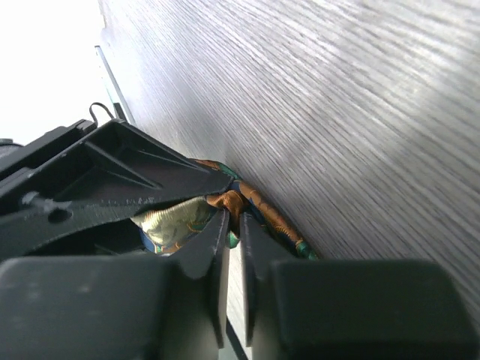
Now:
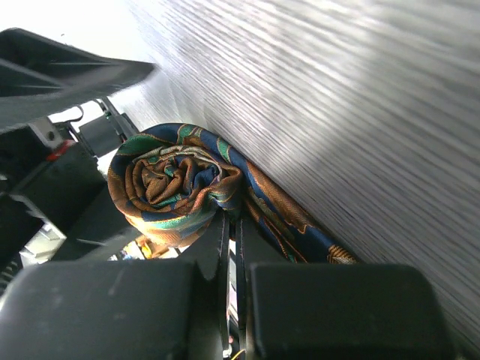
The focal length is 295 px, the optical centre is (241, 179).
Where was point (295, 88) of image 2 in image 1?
[421, 230]
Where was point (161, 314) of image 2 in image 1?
on the gripper
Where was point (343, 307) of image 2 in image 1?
on the gripper
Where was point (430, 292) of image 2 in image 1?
on the gripper
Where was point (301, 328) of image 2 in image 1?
on the gripper
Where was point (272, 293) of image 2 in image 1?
on the gripper
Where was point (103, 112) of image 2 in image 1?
hidden
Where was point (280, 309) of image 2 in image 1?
on the gripper
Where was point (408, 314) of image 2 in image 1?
on the gripper
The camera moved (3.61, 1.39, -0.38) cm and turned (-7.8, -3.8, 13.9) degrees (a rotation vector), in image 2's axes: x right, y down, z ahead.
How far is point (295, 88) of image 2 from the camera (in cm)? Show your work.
In image 1: (421, 230)
Lens distortion: small
With the camera's turn undone = (421, 230) rotated by (7.8, 3.8, -13.9) degrees = (451, 142)
Shift in x = 451 - 295 = 156 px
Pixels from centre = 451 - 241 = 210 px
Depth = (focal length * move right - pixels from centre * move ahead) / shift = (295 * 3.61 - 210 * (-0.38)) / 156 = (1064.95 - (-79.8)) / 156 = 1144.75 / 156 = 7.3 cm
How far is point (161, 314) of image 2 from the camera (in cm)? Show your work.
In image 1: it moves with the camera, so can't triangulate
Depth: about 3.8 cm
